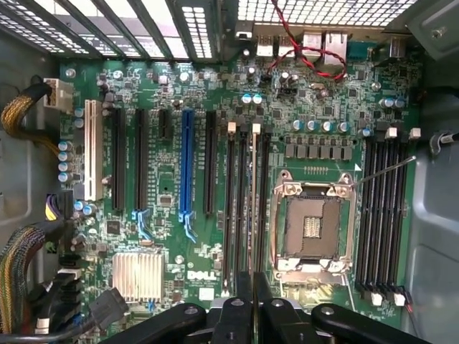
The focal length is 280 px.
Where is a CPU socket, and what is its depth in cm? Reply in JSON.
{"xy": [313, 226], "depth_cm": 25.9}
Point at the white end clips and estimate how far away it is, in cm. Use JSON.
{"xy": [254, 130], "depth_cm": 23.4}
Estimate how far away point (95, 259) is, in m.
0.261
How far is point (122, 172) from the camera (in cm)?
25.2
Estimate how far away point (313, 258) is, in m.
0.259
